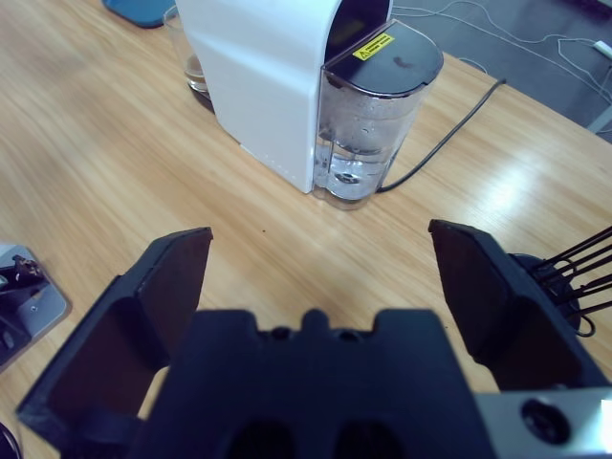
what depth is the surface at (x=416, y=51) at
Give it in cm. Roughly is fine. Digits only.
24
Can you tell how far the surface at (x=10, y=340) is from the camera (cm)? Roughly is fine. Digits only.
26
Of the surface at (x=245, y=286) and the surface at (x=592, y=58), which one is farther from the camera?
surface at (x=592, y=58)
Estimate the distance that separates the surface at (x=245, y=286) and the surface at (x=145, y=234). Give it in cm. Roughly is fine. Digits only.
14
The surface at (x=416, y=51) from the surface at (x=10, y=340), distance (cm)? Roughly is fine. Digits only.
46
When you look at this photo, can you tell me which of the two, the surface at (x=398, y=72) or the surface at (x=28, y=335), is positioned farther away from the camera that took it?
surface at (x=28, y=335)
